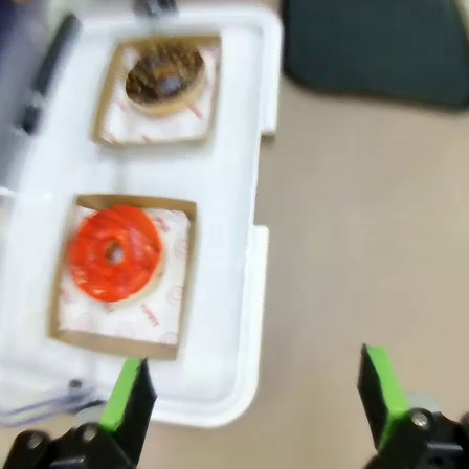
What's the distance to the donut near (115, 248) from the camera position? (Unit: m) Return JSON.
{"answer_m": 0.345}
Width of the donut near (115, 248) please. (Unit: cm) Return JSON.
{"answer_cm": 9.1}
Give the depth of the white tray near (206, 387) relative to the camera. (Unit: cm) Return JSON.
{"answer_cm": 33.1}
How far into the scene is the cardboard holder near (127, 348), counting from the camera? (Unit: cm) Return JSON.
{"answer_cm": 33.4}
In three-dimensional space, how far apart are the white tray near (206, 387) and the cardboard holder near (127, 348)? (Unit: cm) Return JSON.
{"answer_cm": 8.2}
